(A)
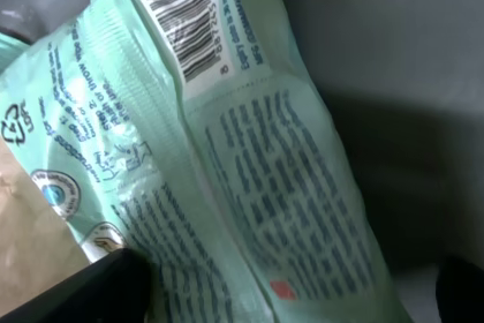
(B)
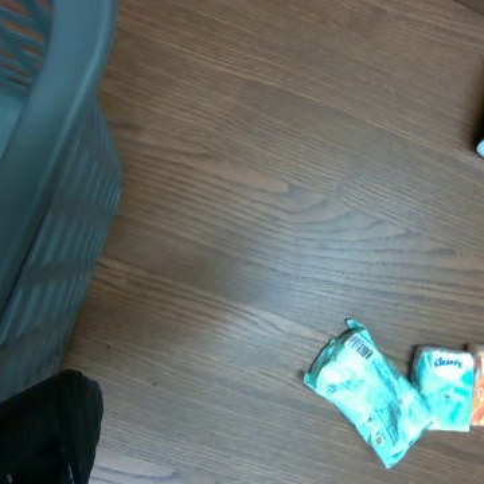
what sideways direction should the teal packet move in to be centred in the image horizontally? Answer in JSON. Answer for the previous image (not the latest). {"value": "right"}
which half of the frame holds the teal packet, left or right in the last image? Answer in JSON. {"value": "right"}
